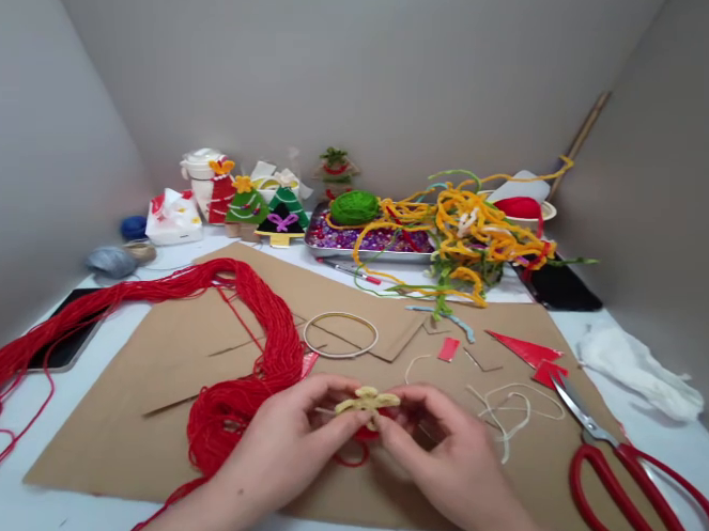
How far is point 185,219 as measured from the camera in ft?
1.88

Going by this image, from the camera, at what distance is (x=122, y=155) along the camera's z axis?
0.52m

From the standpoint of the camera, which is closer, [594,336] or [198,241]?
[594,336]

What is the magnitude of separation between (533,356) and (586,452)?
116 mm

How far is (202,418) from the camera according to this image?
0.32 meters

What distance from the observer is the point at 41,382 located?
1.202ft

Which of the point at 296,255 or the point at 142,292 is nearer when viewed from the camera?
the point at 142,292

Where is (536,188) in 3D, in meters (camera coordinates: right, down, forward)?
(0.325, -0.188, 0.624)

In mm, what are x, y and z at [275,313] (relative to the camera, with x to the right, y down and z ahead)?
(-103, 82, 429)

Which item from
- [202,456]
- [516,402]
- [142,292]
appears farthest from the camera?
[142,292]

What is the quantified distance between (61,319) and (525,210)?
0.71 m

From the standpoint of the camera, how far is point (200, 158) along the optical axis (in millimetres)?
534

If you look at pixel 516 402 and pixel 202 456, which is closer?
pixel 202 456

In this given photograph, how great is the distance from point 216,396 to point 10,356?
267 millimetres

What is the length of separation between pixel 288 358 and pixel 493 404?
219 mm

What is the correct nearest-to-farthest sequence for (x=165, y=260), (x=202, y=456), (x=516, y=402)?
(x=202, y=456) → (x=516, y=402) → (x=165, y=260)

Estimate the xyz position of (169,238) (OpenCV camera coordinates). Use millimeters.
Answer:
(-333, -64, 562)

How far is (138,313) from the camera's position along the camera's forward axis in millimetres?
447

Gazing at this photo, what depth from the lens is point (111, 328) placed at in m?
0.42

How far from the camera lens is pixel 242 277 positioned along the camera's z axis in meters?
0.48

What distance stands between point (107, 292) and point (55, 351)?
10.7 cm

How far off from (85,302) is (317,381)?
36.5cm

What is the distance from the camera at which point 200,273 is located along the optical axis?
1.612ft
